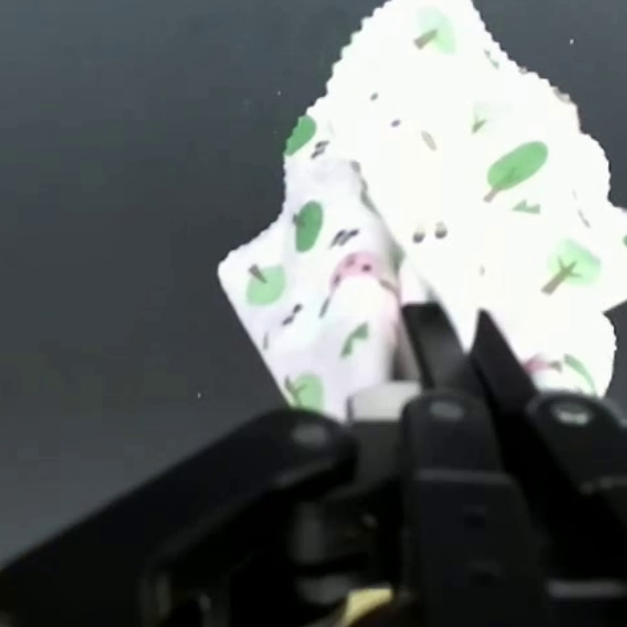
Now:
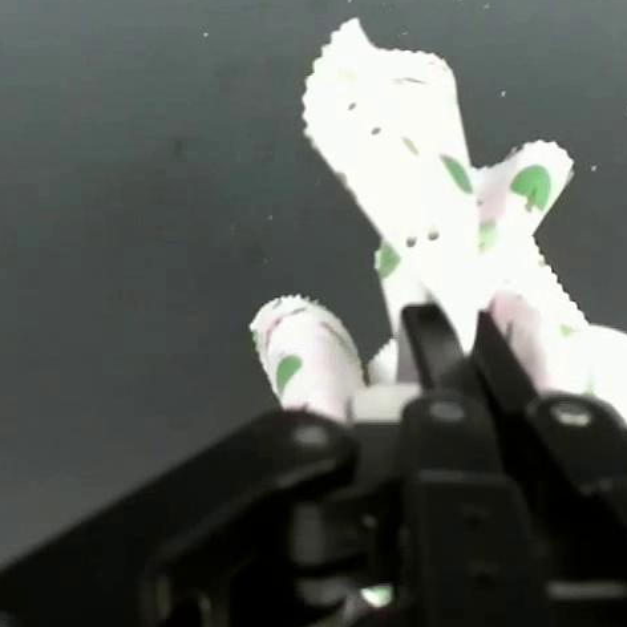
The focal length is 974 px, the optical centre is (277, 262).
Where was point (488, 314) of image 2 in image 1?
moved
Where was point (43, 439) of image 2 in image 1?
[83, 295]
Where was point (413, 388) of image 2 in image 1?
on the gripper
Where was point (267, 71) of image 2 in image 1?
out of view
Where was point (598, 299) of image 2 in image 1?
hidden
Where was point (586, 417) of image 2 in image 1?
on the gripper
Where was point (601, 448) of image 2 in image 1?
on the gripper
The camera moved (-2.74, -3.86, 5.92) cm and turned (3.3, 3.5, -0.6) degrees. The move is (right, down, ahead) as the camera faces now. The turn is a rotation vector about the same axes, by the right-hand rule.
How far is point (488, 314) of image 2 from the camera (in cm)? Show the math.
Same point in image 1: it moved, so can't triangulate
Depth: about 16.4 cm
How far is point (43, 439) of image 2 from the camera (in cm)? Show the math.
Same point in image 1: (83, 295)
Lens distortion: small
Without the rotation = (83, 295) rotated by (-3.3, -3.5, 0.6) degrees = (19, 350)
Parallax in y = 350 - 439 = -89 px
Pixels from centre = 350 - 262 = 88 px
Depth = (focal length * move down - pixels from centre * move ahead) / parallax = (974 * (-3.86) - 88 * 5.92) / (-89) = (-3759.64 - 520.96) / (-89) = -4280.6 / (-89) = 48.1 cm
